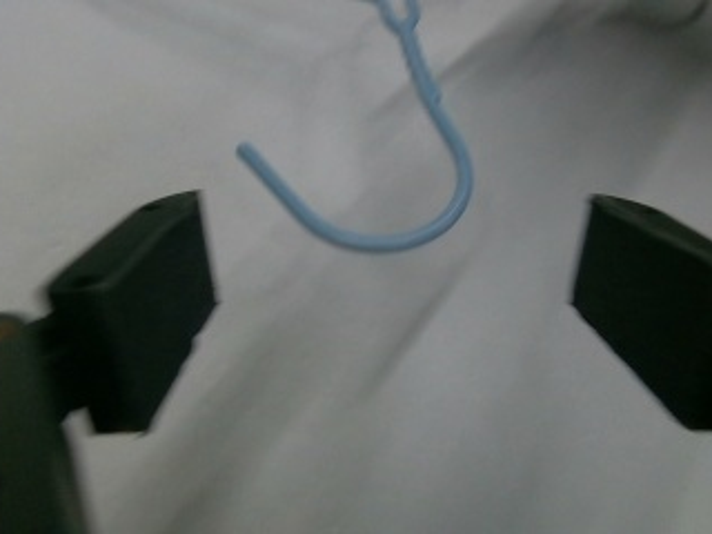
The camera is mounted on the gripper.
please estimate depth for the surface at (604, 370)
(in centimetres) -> Approximately 15.9 cm.
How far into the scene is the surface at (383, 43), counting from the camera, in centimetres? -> Approximately 19.9 cm.
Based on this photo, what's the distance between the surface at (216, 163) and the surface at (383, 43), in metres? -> Approximately 0.089 m.
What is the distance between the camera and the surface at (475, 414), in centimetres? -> Approximately 14.7 cm.
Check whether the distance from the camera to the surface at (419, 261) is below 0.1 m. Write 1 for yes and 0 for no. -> 0
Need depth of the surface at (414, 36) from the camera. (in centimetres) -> Approximately 20.3 cm.
